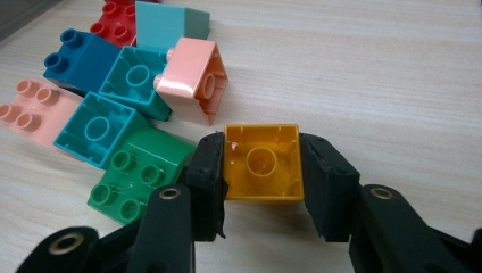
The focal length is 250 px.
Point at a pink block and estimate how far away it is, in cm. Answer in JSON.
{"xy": [190, 85], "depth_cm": 11.0}
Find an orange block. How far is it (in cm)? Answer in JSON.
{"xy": [254, 145], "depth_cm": 10.5}
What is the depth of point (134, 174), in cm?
11.1
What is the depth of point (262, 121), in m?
0.134
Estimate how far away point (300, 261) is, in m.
0.107
